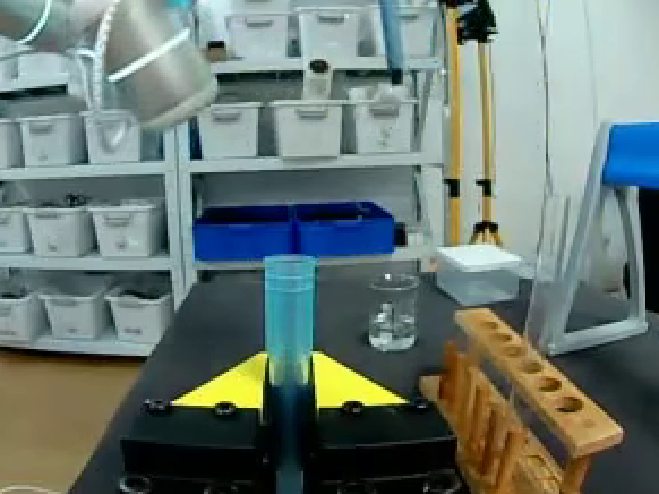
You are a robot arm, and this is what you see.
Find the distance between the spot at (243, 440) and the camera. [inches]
3.7 in
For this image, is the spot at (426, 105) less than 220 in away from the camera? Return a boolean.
true
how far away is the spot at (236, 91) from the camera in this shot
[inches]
90.3 in
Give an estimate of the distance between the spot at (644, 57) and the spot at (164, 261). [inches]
128.8 in
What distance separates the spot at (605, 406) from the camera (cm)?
39.0 cm
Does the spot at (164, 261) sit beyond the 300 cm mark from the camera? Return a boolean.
false
